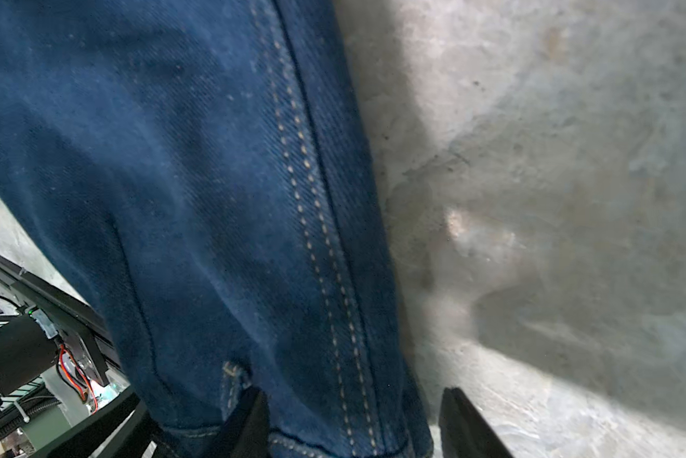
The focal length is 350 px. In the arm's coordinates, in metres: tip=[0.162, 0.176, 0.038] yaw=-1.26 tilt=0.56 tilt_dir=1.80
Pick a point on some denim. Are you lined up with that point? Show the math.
Denim: pixel (123, 37)
Going straight down, the gripper lands at: (356, 387)
Error right in the image ≈ -0.069 m
Error up in the image ≈ 0.086 m
Image right, in the arm's axes = (cos(yaw), sin(yaw)) = (cos(-1.26), sin(-1.26)) = (0.306, -0.952)
Image up, in the arm's axes = (-sin(yaw), cos(yaw)) = (0.952, 0.306)
Move = error right × image right + error up × image up = -0.069 × (0.306, -0.952) + 0.086 × (0.952, 0.306) = (0.061, 0.092) m
New position = tip + move = (0.162, 0.176) + (0.061, 0.092) = (0.223, 0.268) m
Distance to move = √(0.061² + 0.092²) = 0.110 m
Lined up (within 0.02 m)? 0.110 ≥ 0.02, so no
